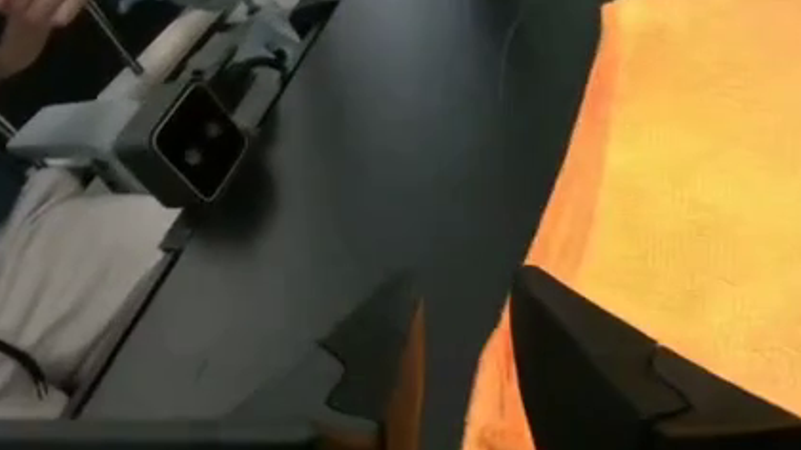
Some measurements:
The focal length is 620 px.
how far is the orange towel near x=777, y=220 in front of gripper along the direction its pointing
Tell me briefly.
Around 75mm forward.
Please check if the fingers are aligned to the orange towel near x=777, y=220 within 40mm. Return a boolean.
false
